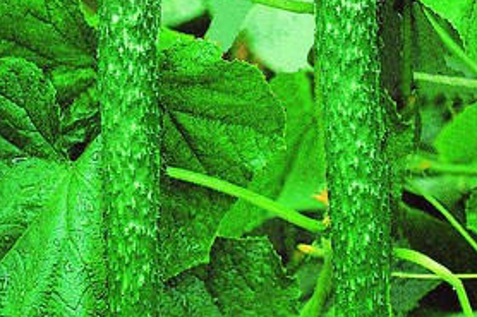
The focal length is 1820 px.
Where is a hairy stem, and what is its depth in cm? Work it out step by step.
Position in the image: (247, 197)
Opposite edges: (167, 167), (325, 228)
Size in pixels = sqrt((325 - 167)**2 + (228 - 167)**2) = 169 px
True size ~ 9.7 cm
Distance from the camera = focal length * true size / size in pixels = 1820 * 9.7 / 169 = 104.5 cm
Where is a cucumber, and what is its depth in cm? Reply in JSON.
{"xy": [349, 57], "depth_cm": 90.6}
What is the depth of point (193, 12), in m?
1.312
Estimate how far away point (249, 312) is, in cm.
106.6
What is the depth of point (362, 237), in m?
0.897
